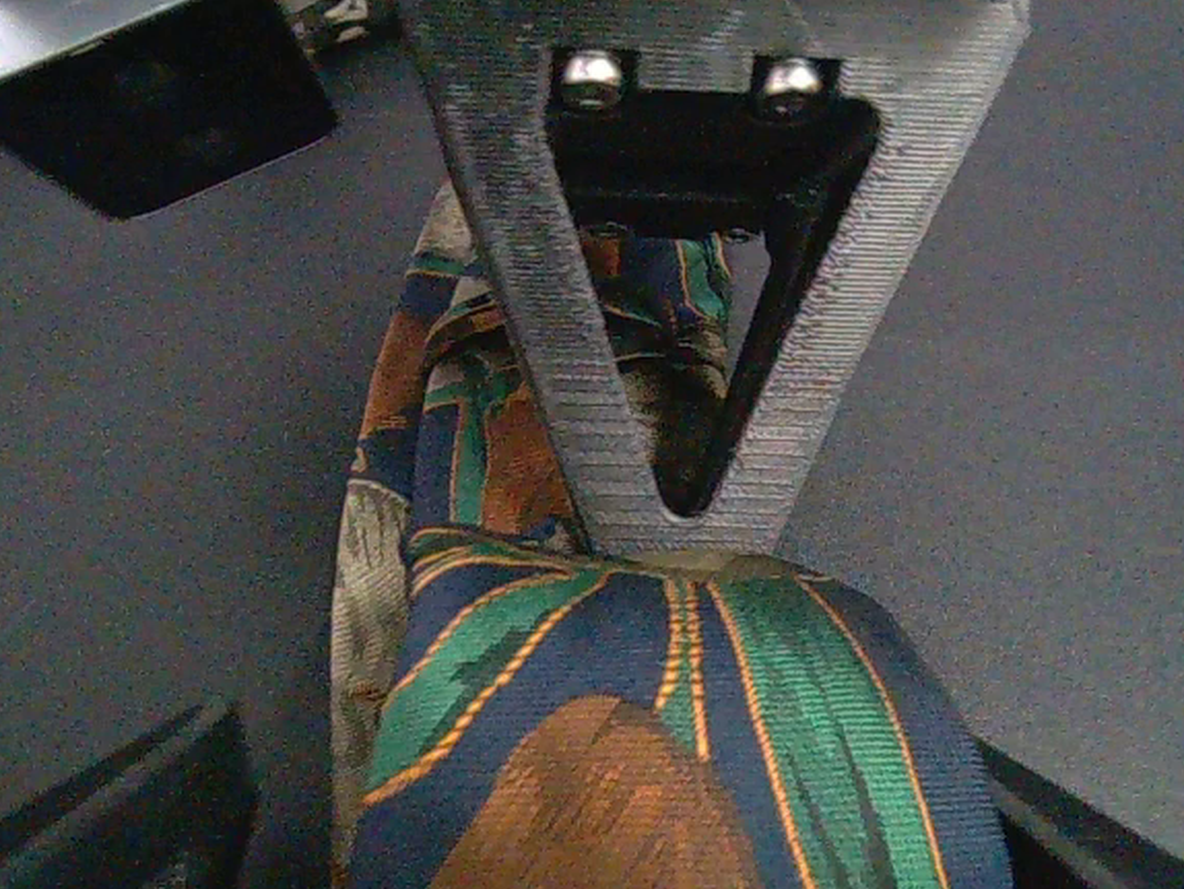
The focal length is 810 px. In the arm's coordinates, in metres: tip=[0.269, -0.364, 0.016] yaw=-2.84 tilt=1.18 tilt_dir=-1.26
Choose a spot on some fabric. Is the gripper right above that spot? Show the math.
Fabric: pixel (681, 755)
Spot straight below the gripper: (561, 758)
Offset right in the picture ≈ 0.010 m
Offset up in the picture ≈ -0.015 m
Picture right, in the arm's axes = (cos(yaw), sin(yaw)) = (cos(-2.84), sin(-2.84)) = (-0.955, -0.297)
Picture up, in the arm's axes = (-sin(yaw), cos(yaw)) = (0.297, -0.955)
Move = offset right * picture right + offset up * picture up = 0.010 * (-0.955, -0.297) + (-0.015) * (0.297, -0.955) = (-0.014, 0.011) m
New position = tip + move = (0.269, -0.364) + (-0.014, 0.011) = (0.255, -0.353) m
Length of the move = sqrt((-0.014)^2 + 0.011^2) = 0.018 m
Lined up (within 0.02 m)? 0.018 < 0.02, so yes
